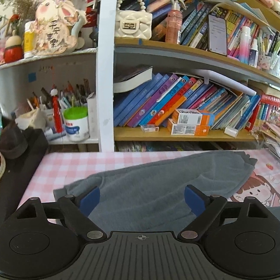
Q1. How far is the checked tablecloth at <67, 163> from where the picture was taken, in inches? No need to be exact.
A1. 16 inches

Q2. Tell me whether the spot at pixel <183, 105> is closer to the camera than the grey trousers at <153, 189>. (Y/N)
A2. N

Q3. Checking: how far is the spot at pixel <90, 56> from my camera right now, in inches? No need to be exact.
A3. 23 inches

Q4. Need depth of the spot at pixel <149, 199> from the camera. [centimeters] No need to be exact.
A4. 31 centimeters

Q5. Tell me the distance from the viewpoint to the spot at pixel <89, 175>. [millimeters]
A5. 384 millimeters

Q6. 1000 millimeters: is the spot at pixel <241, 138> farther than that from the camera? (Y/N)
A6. N

